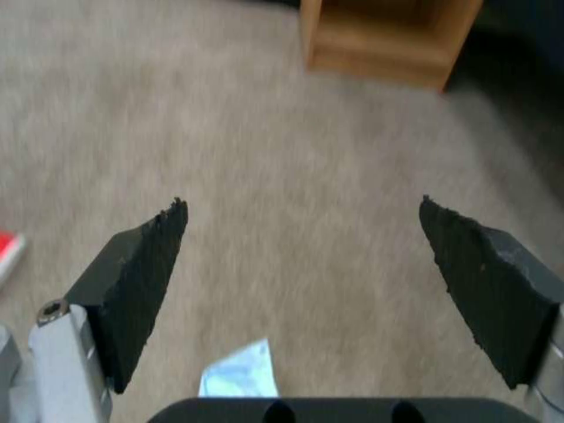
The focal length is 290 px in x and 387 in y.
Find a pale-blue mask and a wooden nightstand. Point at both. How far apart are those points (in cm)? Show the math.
Pale-blue mask: pixel (241, 372), depth ≈ 35.4 cm
Wooden nightstand: pixel (382, 36), depth ≈ 78.5 cm
Difference across the image ≈ 60.6 cm
Depth difference = 78.5 - 35.4 = 43.1 cm
Straight-line distance = √(difference across the image² + depth difference²) = √(60.6² + 43.1²) = 74.4 cm
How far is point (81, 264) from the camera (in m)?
0.40
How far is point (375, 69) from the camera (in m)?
0.78
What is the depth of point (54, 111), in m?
0.55
